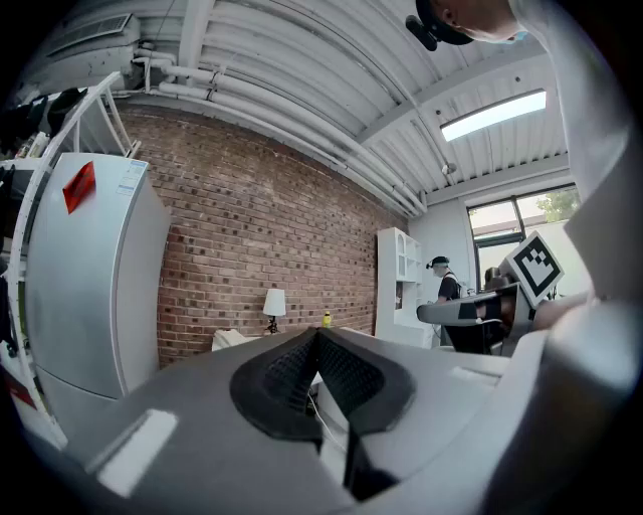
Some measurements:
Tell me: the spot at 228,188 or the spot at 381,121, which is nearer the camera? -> spot at 228,188
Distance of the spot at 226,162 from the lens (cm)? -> 101
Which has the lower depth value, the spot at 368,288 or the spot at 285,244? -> spot at 285,244
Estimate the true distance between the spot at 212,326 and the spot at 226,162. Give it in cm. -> 125
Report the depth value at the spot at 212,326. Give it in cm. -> 85
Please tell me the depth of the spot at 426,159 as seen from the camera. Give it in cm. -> 184
